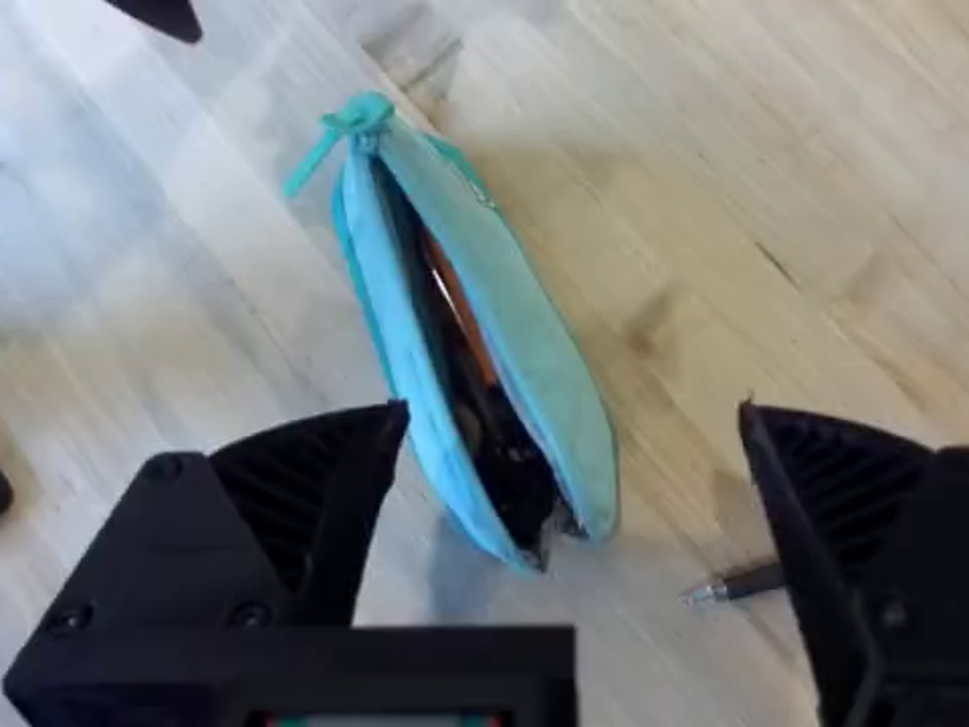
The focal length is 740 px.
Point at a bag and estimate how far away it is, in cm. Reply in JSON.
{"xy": [398, 211], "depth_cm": 31.5}
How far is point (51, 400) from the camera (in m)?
0.39
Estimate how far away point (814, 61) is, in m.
0.42
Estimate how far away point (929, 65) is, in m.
0.42
